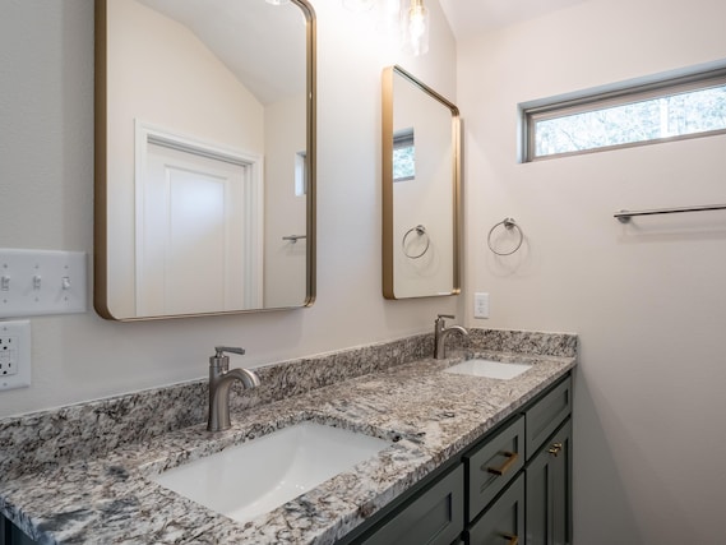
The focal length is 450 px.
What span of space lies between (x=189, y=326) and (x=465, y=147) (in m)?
1.62

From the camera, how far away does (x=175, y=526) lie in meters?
0.64

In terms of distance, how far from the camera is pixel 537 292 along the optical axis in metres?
1.99

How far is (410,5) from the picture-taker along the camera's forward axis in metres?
1.71

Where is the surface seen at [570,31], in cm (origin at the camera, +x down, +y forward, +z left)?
(-104, 192, -90)

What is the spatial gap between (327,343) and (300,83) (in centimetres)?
80

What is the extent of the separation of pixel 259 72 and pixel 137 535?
1.10m

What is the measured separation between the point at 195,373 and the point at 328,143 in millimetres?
813

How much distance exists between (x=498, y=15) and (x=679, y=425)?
74.4 inches

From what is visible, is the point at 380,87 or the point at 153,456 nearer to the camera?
the point at 153,456

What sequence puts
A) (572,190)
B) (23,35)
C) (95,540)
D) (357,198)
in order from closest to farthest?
(95,540) → (23,35) → (357,198) → (572,190)

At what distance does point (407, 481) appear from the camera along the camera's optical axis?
787 mm

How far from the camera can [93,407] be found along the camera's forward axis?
0.88 meters

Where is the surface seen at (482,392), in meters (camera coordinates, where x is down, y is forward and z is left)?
(0.36, 1.34, -0.36)

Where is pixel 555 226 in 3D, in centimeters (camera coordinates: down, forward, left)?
(-20, 195, -84)

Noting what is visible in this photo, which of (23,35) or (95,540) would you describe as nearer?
(95,540)

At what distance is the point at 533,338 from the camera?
1.99 meters

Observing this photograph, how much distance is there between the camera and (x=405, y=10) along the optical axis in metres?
1.73

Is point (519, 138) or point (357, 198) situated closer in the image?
point (357, 198)

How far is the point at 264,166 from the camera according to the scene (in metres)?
1.23

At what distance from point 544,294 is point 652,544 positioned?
41.5 inches

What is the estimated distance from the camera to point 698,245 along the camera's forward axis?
165 centimetres

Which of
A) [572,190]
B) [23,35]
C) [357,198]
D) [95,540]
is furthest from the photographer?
[572,190]
